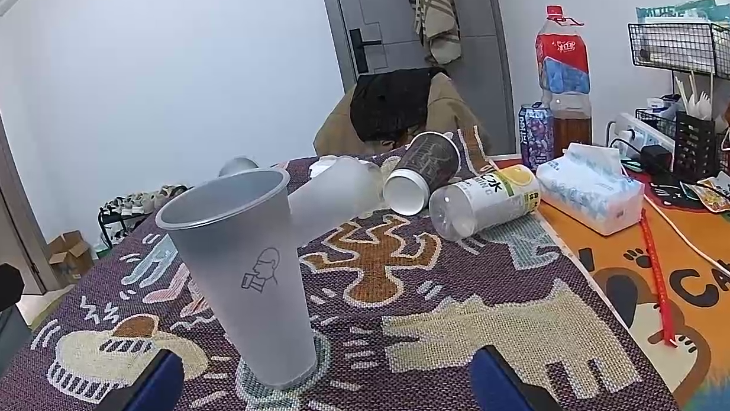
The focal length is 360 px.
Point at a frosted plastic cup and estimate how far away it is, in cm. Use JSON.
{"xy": [228, 227], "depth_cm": 18.5}
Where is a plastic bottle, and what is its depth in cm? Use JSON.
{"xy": [560, 45], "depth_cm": 45.0}
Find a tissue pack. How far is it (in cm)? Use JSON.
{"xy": [586, 182], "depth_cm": 35.4}
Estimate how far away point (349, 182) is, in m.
0.466
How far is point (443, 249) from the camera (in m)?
0.388
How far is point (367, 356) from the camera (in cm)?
27.5
